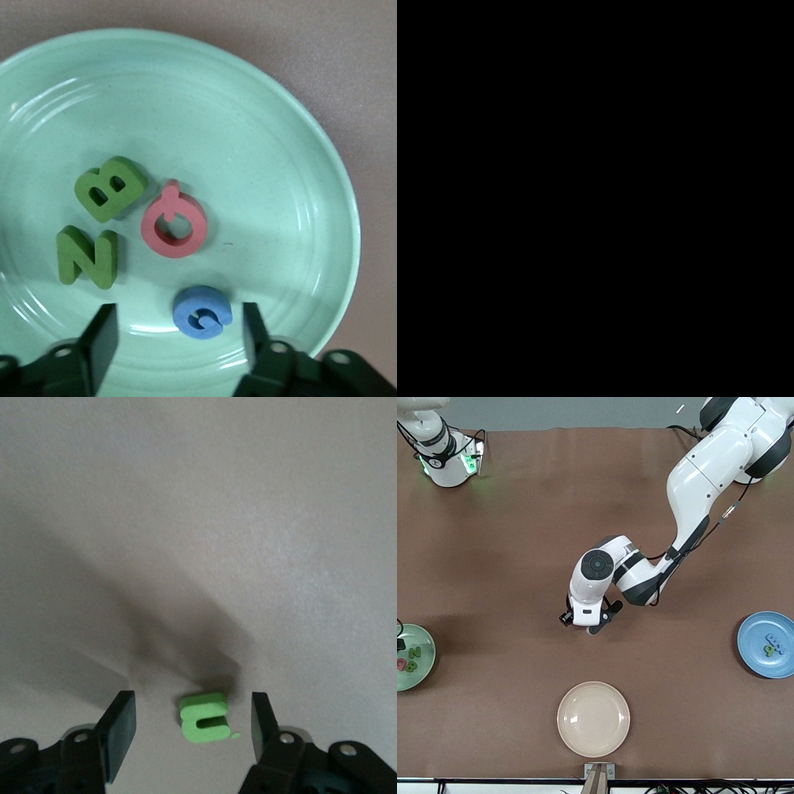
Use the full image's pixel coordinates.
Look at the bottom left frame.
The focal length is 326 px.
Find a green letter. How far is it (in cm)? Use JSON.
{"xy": [204, 716], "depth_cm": 15.7}
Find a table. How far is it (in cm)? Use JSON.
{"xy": [277, 519], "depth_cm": 14.4}
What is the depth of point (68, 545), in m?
0.134
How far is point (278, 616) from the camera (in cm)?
15.8
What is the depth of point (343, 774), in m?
0.098
